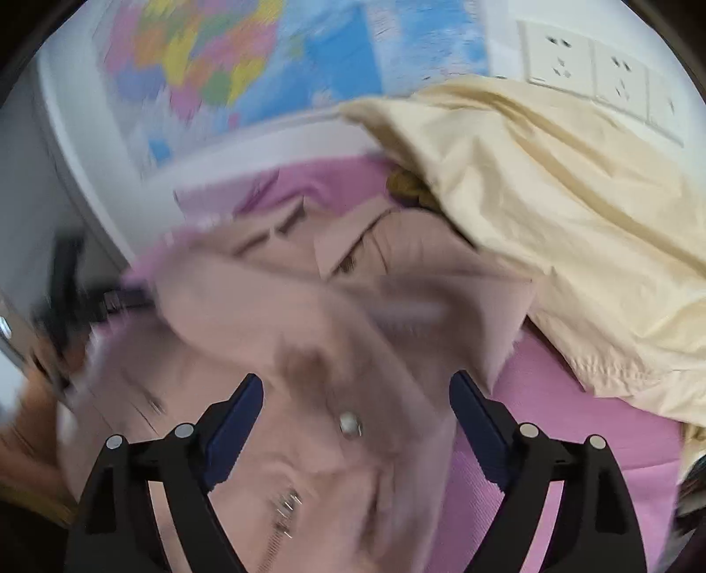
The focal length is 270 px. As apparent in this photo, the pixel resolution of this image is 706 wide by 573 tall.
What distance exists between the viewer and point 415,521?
0.120 m

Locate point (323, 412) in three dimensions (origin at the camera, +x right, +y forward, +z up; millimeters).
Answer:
(-22, 176, -78)

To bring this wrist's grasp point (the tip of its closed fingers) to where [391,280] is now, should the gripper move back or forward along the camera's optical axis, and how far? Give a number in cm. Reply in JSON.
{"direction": "forward", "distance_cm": 6.9}

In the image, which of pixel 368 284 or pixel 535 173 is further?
pixel 368 284

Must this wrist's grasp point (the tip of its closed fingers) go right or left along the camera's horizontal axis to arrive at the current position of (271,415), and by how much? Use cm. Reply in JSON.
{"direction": "left", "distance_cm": 6.5}

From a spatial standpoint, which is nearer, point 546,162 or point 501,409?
point 501,409

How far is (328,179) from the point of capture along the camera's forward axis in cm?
37.5

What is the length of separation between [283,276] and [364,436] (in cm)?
16.5

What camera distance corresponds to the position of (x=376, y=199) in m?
0.301

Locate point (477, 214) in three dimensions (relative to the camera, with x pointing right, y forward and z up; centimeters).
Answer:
(7.6, 15.1, 5.4)

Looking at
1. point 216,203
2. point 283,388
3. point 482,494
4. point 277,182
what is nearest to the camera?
point 482,494

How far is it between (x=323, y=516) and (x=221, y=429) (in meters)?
0.116

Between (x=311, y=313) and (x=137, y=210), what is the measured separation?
0.998 meters

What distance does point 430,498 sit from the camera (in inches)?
5.08

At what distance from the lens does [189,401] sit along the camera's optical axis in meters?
0.197

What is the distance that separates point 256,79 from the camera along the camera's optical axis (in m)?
0.286

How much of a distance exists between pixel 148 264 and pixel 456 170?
0.583 meters

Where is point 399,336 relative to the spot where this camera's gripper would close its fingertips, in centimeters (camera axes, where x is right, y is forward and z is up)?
(2.9, 5.0, 1.3)

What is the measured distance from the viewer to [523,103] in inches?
5.14

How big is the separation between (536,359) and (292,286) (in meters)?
0.215

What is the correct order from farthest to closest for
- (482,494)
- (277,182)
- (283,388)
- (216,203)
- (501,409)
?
(216,203), (277,182), (283,388), (482,494), (501,409)

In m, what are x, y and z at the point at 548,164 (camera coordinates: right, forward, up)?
(0.128, 0.128, 0.091)

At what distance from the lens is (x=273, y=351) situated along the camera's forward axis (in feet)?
0.669

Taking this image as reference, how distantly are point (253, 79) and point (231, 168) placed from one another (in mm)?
200

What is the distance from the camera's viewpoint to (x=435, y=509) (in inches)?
4.86

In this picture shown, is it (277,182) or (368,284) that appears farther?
(277,182)

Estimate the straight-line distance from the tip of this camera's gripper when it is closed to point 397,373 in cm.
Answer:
4.2
